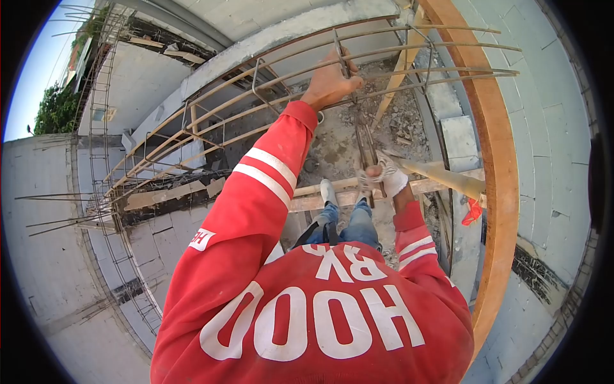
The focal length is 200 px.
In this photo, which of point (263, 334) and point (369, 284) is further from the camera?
point (369, 284)

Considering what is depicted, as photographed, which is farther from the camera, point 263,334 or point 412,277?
point 412,277

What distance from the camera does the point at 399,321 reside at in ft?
0.611

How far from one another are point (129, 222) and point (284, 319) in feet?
4.330

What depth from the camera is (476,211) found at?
1.088m

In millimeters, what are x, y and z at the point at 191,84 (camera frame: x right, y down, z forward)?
(-1245, -1107, 1722)

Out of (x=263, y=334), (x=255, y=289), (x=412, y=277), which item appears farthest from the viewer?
(x=412, y=277)

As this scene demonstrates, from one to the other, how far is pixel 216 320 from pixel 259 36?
2.057 metres

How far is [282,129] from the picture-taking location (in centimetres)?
31.1

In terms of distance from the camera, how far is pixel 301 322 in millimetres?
196

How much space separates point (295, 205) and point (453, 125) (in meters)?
1.444

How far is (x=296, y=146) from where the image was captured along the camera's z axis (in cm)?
32.0

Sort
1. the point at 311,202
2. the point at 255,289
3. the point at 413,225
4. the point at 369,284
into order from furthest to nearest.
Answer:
the point at 311,202 > the point at 413,225 > the point at 369,284 > the point at 255,289

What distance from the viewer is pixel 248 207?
0.892ft

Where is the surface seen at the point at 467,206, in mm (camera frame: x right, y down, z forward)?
(1293, 179, 1143)

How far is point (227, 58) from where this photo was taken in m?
1.571

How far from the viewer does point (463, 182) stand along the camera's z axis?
1.554ft

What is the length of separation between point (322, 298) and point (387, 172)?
28.8 cm

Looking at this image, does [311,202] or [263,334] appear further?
[311,202]

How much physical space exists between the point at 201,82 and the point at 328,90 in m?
1.982

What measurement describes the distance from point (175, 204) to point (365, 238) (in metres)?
1.382

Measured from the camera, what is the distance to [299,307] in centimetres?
22.1

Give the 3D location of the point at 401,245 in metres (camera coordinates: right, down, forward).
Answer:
(0.245, 0.153, 0.428)
